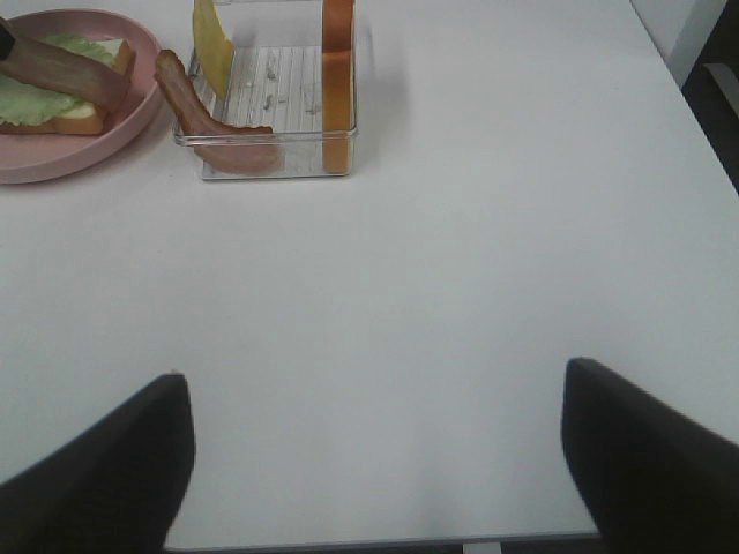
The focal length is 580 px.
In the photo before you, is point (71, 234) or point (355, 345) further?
point (71, 234)

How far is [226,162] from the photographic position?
0.441 metres

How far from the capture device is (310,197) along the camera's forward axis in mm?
445

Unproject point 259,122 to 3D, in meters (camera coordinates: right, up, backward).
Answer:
(-0.094, 0.114, -0.493)

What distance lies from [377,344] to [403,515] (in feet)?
0.336

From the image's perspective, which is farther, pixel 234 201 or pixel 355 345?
pixel 234 201

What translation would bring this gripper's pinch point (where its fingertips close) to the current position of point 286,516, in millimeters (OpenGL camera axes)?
(-45, -109, -193)

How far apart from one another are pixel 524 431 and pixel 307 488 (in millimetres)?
129

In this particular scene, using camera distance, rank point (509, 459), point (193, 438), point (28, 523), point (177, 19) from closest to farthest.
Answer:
point (28, 523) < point (193, 438) < point (509, 459) < point (177, 19)

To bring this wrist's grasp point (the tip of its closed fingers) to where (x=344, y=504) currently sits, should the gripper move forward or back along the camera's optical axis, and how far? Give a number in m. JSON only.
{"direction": "forward", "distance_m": 0.196}

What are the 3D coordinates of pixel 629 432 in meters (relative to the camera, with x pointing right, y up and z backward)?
(0.042, -0.028, -0.094)

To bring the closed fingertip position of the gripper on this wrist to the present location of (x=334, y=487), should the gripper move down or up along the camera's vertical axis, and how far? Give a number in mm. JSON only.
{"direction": "down", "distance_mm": 97}

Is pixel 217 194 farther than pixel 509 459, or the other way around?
pixel 217 194

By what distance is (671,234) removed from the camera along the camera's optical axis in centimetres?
42.2

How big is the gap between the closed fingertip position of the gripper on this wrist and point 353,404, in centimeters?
23.6

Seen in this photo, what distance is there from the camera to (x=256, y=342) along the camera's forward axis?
1.226ft

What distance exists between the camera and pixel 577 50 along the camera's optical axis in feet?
1.801

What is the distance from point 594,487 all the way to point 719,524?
0.037m

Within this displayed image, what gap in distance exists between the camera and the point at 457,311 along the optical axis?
1.266 ft

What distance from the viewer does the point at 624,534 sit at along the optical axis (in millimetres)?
98

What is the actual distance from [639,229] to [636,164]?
67 millimetres

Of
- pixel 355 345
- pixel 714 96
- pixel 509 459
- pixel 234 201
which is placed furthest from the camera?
pixel 714 96

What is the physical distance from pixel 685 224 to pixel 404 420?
0.257 metres

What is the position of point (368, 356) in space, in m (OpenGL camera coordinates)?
(0.000, -0.063, -0.367)

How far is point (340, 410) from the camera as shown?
347 millimetres

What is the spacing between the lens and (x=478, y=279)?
0.400m

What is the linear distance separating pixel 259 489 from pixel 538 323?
0.200 metres
